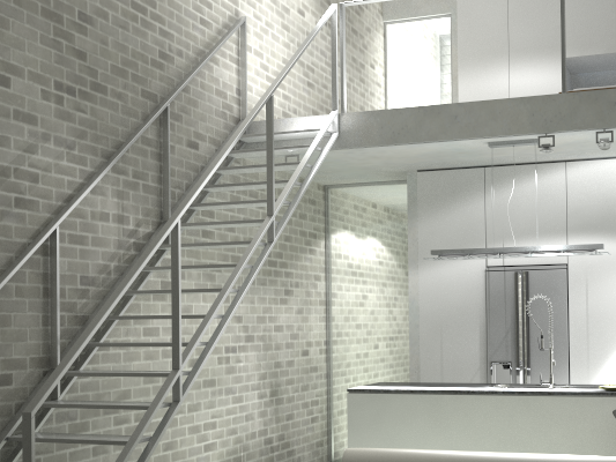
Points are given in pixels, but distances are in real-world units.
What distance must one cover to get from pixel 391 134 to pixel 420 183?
1.52 m

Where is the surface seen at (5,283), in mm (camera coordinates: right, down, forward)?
(-1735, 303, 5854)

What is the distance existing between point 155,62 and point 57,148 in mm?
1517

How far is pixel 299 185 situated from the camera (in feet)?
26.5

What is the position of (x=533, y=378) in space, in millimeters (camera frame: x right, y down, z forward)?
(2102, 1375, 9502)

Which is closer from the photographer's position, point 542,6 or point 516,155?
point 516,155

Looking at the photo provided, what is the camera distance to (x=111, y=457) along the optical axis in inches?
272

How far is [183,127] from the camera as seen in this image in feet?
26.7

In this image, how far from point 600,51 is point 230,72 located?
15.7 feet

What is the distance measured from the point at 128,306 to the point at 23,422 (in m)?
2.62

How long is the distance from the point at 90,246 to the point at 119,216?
0.43 metres

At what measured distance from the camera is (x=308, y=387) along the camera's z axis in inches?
410

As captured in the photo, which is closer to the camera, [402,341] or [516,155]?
[516,155]

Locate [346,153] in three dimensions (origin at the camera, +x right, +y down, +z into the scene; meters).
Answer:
(0.33, -0.68, 9.05)

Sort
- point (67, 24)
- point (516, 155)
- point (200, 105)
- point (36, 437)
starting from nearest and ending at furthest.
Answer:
point (36, 437) → point (67, 24) → point (200, 105) → point (516, 155)

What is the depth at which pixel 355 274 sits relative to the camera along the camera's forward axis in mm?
10939

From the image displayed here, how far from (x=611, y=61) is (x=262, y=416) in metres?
5.99

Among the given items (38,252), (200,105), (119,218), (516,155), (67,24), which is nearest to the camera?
(38,252)

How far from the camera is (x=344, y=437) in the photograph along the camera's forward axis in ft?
35.5

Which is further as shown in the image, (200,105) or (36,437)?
(200,105)

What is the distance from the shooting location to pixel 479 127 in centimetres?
839

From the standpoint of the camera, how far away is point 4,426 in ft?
19.3

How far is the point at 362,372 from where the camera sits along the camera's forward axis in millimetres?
10825
